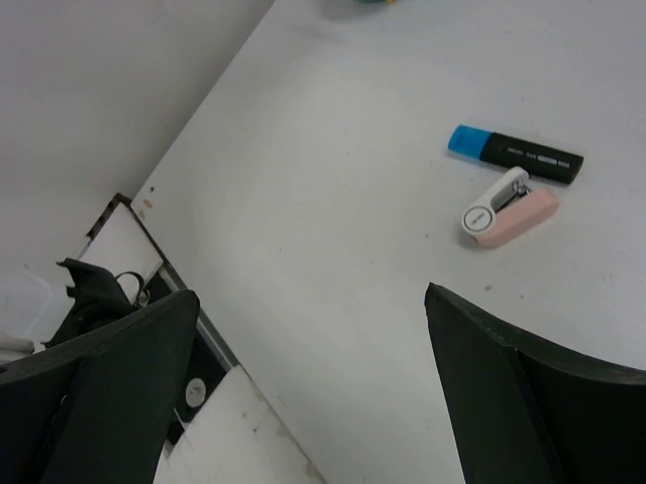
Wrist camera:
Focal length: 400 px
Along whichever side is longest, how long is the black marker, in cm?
10.5

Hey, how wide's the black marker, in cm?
2.4

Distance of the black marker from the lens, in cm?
31.4

